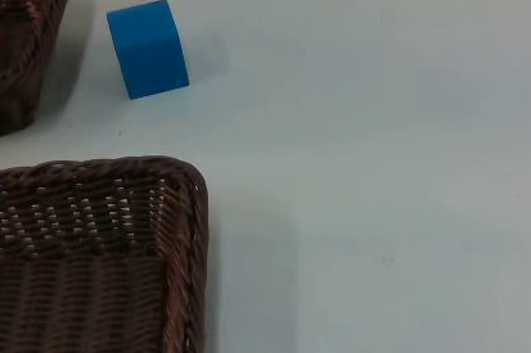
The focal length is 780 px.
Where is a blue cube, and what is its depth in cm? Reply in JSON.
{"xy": [144, 34], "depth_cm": 58.8}
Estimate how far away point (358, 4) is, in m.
0.673
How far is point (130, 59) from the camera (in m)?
0.592
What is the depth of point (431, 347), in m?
0.449
